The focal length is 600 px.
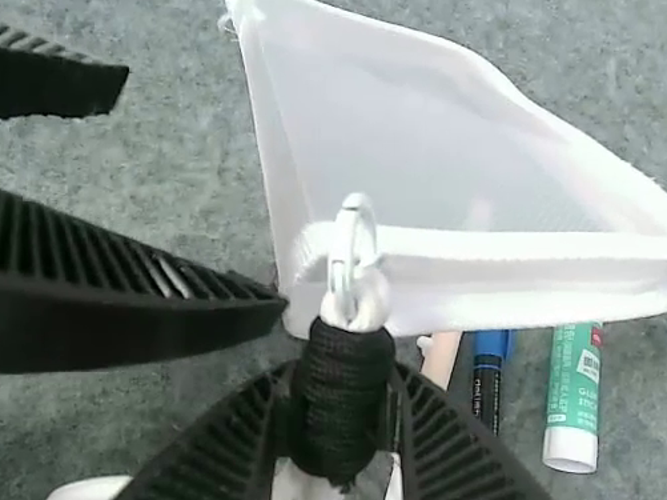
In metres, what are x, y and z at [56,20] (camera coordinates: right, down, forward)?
(-0.136, -0.113, 0.310)

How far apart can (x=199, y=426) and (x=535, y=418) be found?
0.558 feet

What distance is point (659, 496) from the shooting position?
223 mm

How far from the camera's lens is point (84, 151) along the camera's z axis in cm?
27.6

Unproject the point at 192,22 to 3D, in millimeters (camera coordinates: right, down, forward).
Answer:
(-72, -117, 319)

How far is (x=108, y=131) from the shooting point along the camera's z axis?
11.11 inches

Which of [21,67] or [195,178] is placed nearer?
[21,67]

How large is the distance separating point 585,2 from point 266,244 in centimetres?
25.2

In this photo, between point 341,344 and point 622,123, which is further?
point 622,123

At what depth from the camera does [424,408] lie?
112 mm

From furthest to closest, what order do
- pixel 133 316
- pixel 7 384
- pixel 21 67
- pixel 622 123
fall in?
pixel 622 123 > pixel 7 384 > pixel 21 67 > pixel 133 316

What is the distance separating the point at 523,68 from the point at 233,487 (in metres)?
0.295

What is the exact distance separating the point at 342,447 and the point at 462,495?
0.037 metres

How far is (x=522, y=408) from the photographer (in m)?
0.236

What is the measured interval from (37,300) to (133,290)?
0.016 m

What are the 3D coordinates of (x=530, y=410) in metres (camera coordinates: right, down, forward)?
(0.079, 0.064, 0.236)

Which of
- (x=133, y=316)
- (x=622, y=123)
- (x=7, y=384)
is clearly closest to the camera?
(x=133, y=316)

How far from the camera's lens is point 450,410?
0.110 m

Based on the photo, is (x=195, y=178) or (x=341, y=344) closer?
(x=341, y=344)

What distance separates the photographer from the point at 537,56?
0.330 m

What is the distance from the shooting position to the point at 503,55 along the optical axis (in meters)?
0.328

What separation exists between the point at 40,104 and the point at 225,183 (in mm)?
119

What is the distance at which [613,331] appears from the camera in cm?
25.2
